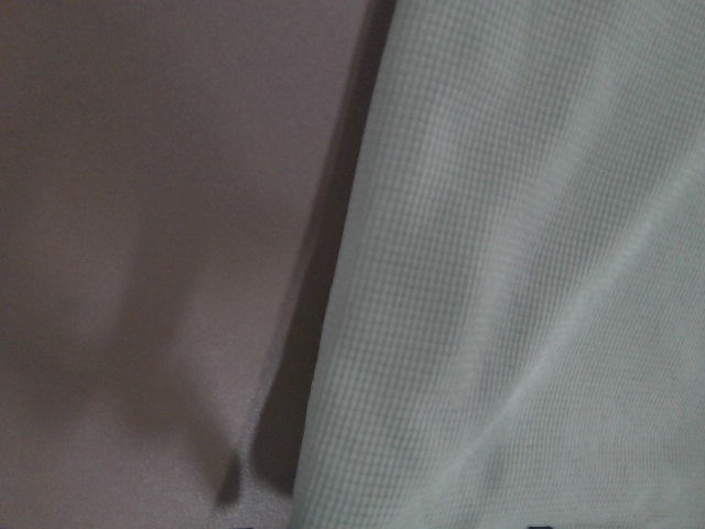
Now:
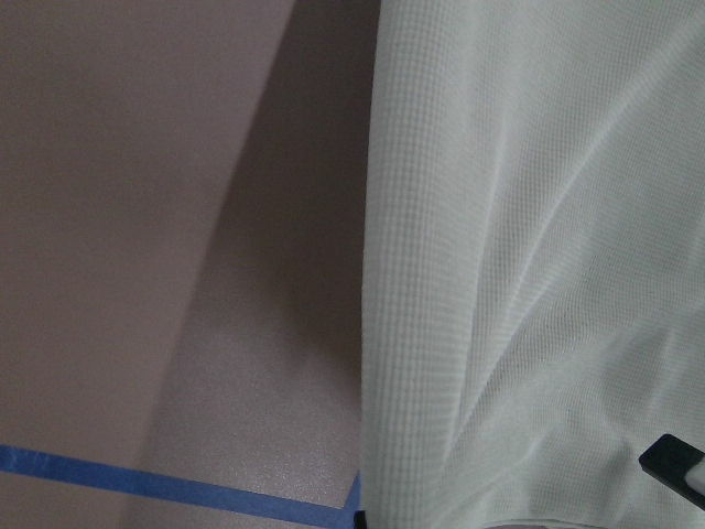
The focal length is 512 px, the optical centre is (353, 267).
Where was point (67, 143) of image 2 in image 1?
out of view
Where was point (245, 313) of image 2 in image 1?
[110, 295]
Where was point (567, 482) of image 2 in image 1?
out of view
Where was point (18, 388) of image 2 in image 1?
out of view
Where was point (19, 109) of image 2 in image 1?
out of view
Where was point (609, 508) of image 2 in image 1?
out of view
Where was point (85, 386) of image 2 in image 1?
out of view
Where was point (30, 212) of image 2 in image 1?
out of view
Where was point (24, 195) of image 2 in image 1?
out of view
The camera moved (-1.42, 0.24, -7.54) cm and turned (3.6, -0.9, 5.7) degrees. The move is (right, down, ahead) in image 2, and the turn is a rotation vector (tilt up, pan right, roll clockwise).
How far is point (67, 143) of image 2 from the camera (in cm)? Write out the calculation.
In image 1: out of view, so can't triangulate
Estimated depth ≈ 17.4 cm
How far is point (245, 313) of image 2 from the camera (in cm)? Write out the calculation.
In image 1: (110, 295)
Lens distortion: small
With the camera's turn undone = (110, 295) rotated by (-3.6, 0.9, -5.7) degrees = (124, 351)
Shift in x = 124 − 245 = -121 px
Pixels from centre = 124 − 353 = -229 px
Depth = (focal length × move right − pixels from centre × move ahead) ÷ shift = (512 × (-1.42) − (-229) × (-7.54)) ÷ (-121) = (-727.04 − 1726.66) ÷ (-121) = -2453.7 ÷ (-121) = 20.3 cm
